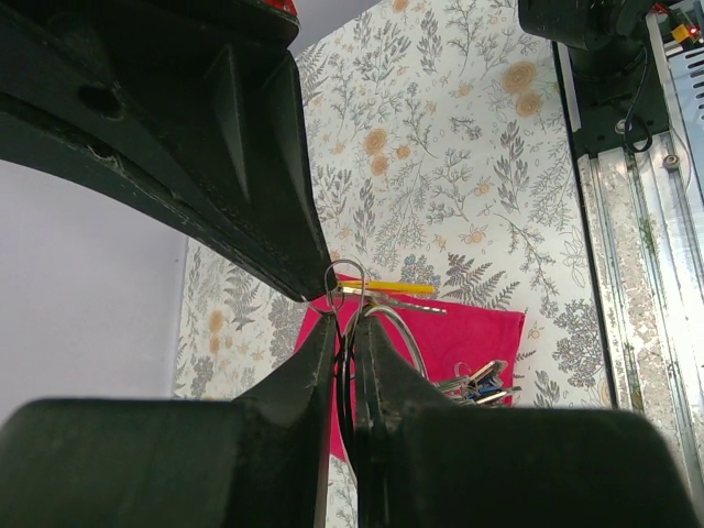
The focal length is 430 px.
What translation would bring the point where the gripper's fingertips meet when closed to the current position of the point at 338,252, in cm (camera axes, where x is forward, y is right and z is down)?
(45.8, -2.0, -4.4)

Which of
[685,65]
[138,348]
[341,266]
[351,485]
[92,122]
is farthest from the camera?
[138,348]

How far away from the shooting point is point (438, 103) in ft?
1.822

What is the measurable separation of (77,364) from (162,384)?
0.509ft

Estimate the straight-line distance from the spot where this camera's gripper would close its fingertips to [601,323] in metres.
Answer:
0.337

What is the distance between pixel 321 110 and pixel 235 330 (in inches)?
15.27

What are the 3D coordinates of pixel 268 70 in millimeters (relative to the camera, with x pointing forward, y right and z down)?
(141, -28, -66)

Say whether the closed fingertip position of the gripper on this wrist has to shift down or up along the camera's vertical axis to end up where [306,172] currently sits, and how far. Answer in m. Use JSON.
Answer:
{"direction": "up", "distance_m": 0.051}

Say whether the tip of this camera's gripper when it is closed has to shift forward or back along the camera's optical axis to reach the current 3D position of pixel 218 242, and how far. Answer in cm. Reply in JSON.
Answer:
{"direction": "back", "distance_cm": 2.4}

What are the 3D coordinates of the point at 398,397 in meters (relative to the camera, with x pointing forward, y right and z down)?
(0.077, 0.008, 0.023)

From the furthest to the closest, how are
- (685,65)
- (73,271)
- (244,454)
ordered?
(73,271) > (685,65) > (244,454)

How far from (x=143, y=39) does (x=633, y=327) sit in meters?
0.418

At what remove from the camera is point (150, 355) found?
0.795 m

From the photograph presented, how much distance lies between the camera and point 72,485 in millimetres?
30

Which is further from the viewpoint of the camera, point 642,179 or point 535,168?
point 535,168

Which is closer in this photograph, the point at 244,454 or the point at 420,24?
the point at 244,454

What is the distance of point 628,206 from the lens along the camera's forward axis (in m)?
0.398

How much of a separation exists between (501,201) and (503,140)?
0.075 m

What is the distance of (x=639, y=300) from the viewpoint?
37.8 cm

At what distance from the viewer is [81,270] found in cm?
72.4

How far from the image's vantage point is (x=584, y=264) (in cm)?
41.1

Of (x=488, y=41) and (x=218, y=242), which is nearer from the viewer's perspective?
(x=218, y=242)

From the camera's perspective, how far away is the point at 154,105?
0.112 meters

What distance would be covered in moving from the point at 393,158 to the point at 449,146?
0.272 ft

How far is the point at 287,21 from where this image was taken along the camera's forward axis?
0.435 feet

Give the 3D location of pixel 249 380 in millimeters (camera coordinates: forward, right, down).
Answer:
(666, -165, 171)

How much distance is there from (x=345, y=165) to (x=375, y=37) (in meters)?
0.208
